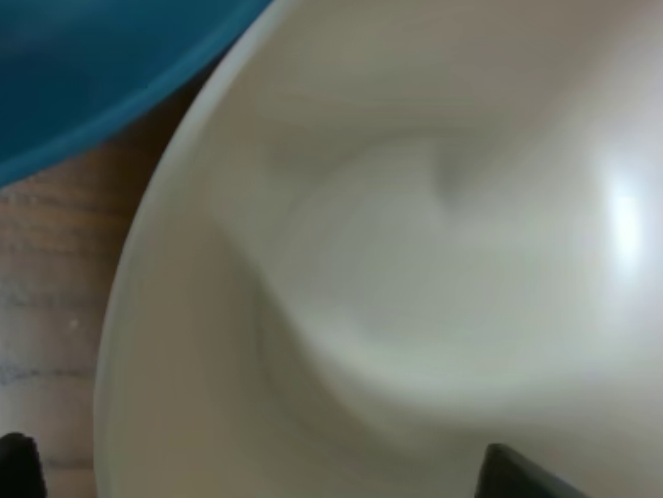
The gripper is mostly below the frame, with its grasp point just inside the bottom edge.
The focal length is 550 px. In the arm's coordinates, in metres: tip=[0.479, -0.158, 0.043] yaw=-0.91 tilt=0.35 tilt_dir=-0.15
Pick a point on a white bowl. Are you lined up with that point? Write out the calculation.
White bowl: at (463, 252)
Spot straight below the gripper: (200, 378)
Error right in the image: about 0.074 m
Error up in the image: about 0.031 m
Image right, in the arm's axes = (cos(yaw), sin(yaw)) = (cos(-0.91), sin(-0.91)) = (0.614, -0.790)
Image up, in the arm's axes = (-sin(yaw), cos(yaw)) = (0.790, 0.614)
Move = error right * image right + error up * image up = 0.074 * (0.614, -0.790) + 0.031 * (0.790, 0.614) = (0.070, -0.039) m
Goal = tip + move = (0.479, -0.158) + (0.070, -0.039) = (0.549, -0.197) m
Length of the move = sqrt(0.070^2 + (-0.039)^2) = 0.080 m
Lined up (within 0.02 m)? 0.080 >= 0.02, so no
